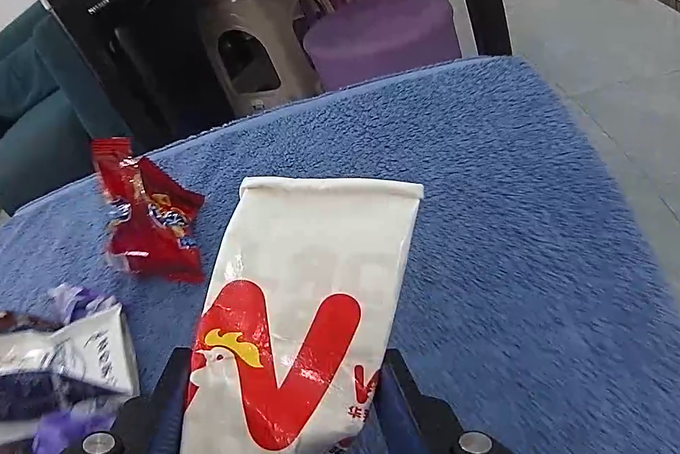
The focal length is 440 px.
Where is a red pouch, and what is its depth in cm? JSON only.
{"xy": [151, 232], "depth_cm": 24.2}
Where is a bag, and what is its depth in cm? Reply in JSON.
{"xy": [294, 325], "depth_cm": 11.1}
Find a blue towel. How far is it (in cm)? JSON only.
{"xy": [536, 312], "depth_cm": 15.6}
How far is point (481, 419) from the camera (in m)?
0.14
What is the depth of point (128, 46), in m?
0.79
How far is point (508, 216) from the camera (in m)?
0.19
